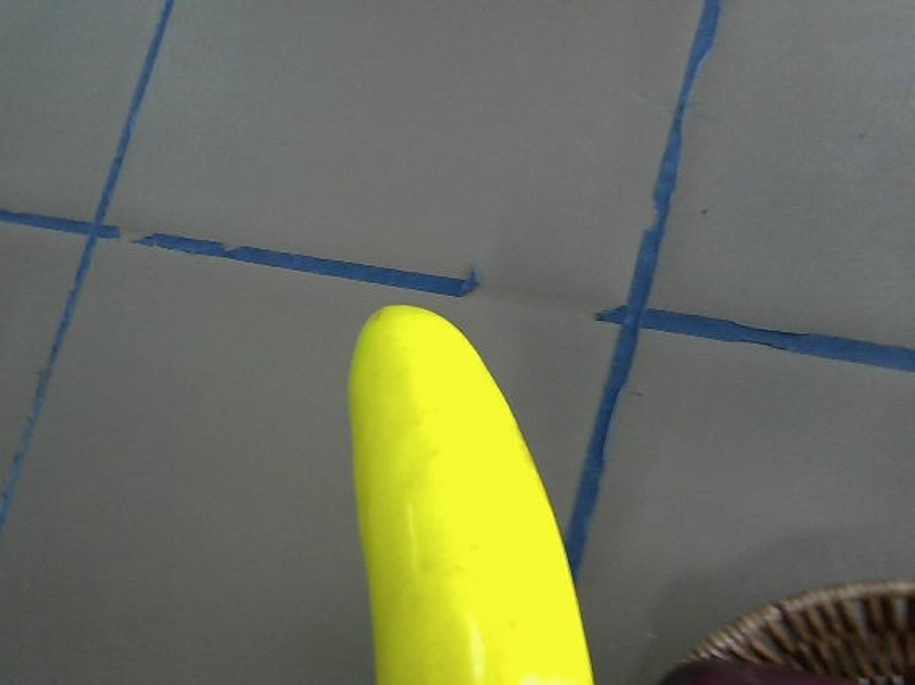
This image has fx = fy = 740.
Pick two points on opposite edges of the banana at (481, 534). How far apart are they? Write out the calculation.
Actual size ≈ 3.7 cm
Edges: (363, 547), (558, 527)
Size in the image = √((558 − 363)² + (547 − 527)²) = 196 px
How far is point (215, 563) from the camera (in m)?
0.443
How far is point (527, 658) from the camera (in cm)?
11.2
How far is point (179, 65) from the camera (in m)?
0.549
